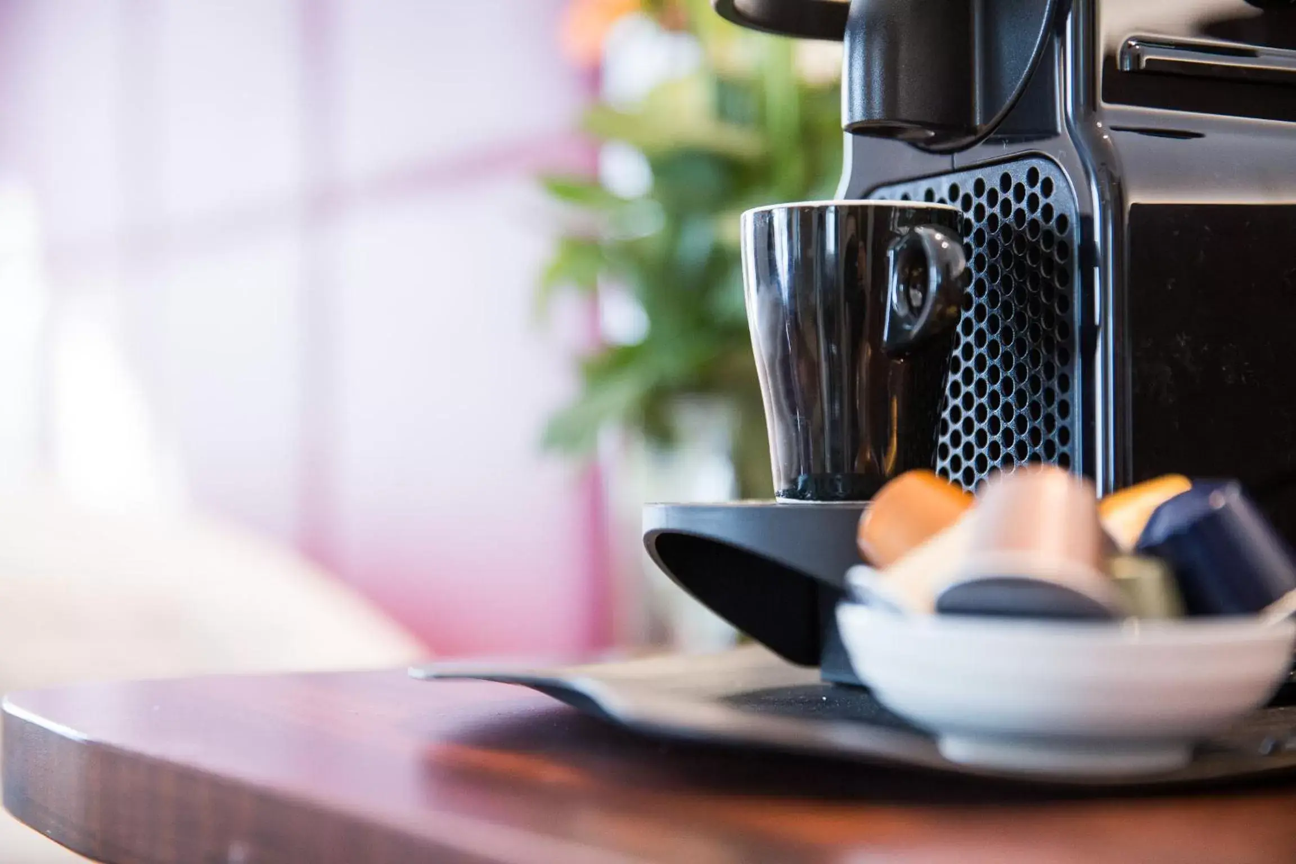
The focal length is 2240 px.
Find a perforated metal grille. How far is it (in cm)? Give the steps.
Pixel: (1009, 319)
Opposite edges: (1009, 163), (1009, 464)
Apparent size = 464 - 163 = 301 px
Real size ≈ 8.7 cm
Distance from the camera = focal length * real size / apparent size = 2240 * 8.7 / 301 = 64.7 cm
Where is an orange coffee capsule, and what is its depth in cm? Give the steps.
Pixel: (909, 516)
Opposite edges: (859, 548), (957, 486)
Apparent size = sqrt((957 - 859)^2 + (548 - 486)^2) = 116 px
Real size ≈ 2.7 cm
Distance from the camera = focal length * real size / apparent size = 2240 * 2.7 / 116 = 52.1 cm
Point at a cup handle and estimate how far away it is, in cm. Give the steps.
Pixel: (923, 287)
Opposite edges: (905, 351), (939, 228)
Apparent size = sqrt((939 - 905)^2 + (351 - 228)^2) = 128 px
Real size ≈ 3.4 cm
Distance from the camera = focal length * real size / apparent size = 2240 * 3.4 / 128 = 59.5 cm
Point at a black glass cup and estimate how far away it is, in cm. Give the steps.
Pixel: (850, 338)
Opposite edges: (840, 499), (861, 201)
Apparent size = sqrt((861 - 840)^2 + (499 - 201)^2) = 299 px
Real size ≈ 8.1 cm
Distance from the camera = focal length * real size / apparent size = 2240 * 8.1 / 299 = 60.7 cm
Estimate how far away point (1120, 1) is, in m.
0.63
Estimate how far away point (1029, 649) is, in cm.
47.2
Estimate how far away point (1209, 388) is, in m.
0.62
